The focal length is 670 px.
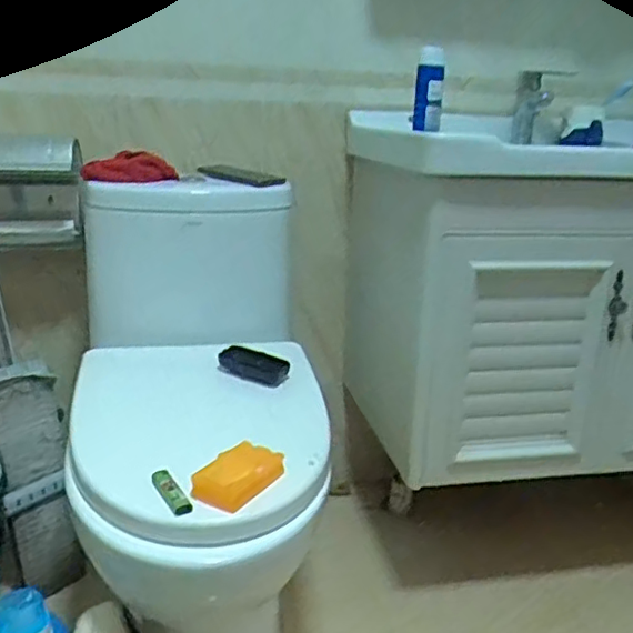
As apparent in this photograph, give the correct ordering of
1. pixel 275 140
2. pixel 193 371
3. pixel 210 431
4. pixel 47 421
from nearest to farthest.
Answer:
pixel 210 431
pixel 193 371
pixel 47 421
pixel 275 140

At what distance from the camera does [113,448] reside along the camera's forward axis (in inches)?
34.10

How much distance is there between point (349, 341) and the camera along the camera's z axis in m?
1.398

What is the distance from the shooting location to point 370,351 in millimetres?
1243

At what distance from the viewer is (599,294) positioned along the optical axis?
1.030m

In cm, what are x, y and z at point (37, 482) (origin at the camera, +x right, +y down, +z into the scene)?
(-47.1, 28.0, 113.7)

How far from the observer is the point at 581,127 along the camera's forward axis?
133.1 centimetres

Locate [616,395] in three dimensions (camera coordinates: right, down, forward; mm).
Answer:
(475, 125, 1064)

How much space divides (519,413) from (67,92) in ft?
3.165

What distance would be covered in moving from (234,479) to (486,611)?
62.7 centimetres

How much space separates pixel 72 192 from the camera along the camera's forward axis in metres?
1.206

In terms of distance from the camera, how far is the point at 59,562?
1.166m

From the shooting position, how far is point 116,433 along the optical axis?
34.91 inches

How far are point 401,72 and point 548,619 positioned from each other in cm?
98.3

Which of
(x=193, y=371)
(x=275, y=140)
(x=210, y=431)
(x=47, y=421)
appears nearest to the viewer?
(x=210, y=431)

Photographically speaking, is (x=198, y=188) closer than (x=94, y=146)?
Yes

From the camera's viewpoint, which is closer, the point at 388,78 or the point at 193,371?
the point at 193,371

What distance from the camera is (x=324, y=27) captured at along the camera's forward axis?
1.159 meters

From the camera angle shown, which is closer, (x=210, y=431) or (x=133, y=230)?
(x=210, y=431)

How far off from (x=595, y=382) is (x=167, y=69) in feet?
2.984

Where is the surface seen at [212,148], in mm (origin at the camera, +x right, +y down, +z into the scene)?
(-198, -321, 1284)

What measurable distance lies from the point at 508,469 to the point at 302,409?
1.287 feet

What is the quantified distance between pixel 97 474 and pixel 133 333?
0.376 metres
